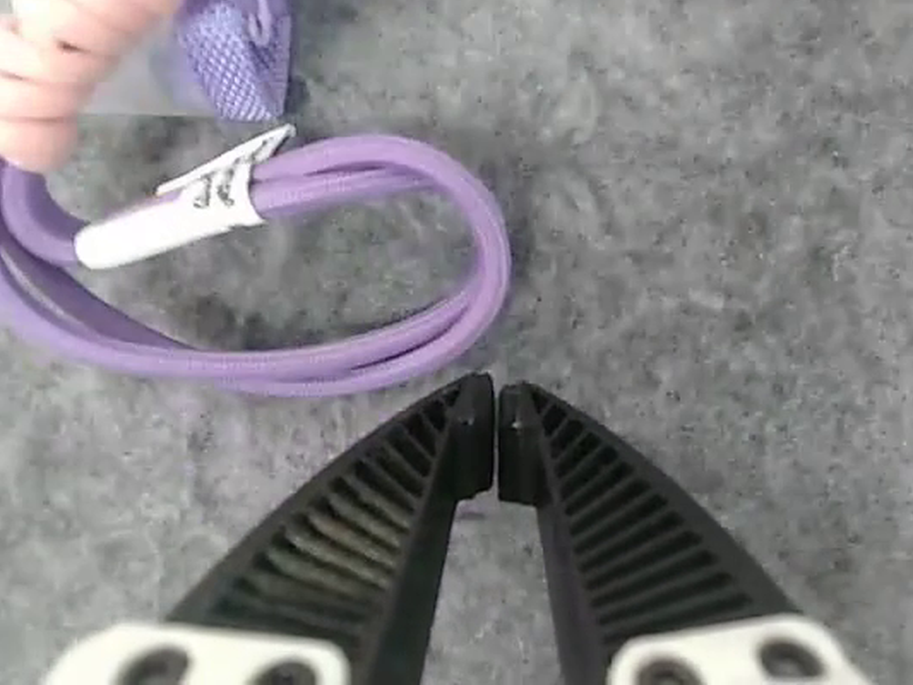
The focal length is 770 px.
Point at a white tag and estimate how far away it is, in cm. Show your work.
Pixel: (213, 177)
Edge pixels: (178, 178), (208, 237)
Size in the image = √((208 − 178)² + (237 − 178)²) = 66 px
Real size ≈ 1.1 cm
Depth = focal length × real size ÷ size in the image = 770 × 1.1 ÷ 66 = 12.8 cm
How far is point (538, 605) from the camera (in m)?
0.13
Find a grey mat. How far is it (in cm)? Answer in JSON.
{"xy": [783, 120], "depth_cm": 14.8}
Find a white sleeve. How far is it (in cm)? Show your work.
Pixel: (136, 235)
Edge pixels: (179, 179), (208, 237)
Size in the image = √((208 − 179)² + (237 − 179)²) = 65 px
Real size ≈ 1.0 cm
Depth = focal length × real size ÷ size in the image = 770 × 1.0 ÷ 65 = 11.8 cm
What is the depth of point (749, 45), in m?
0.15
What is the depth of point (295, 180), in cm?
11.7
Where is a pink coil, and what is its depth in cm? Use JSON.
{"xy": [60, 41], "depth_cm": 10.5}
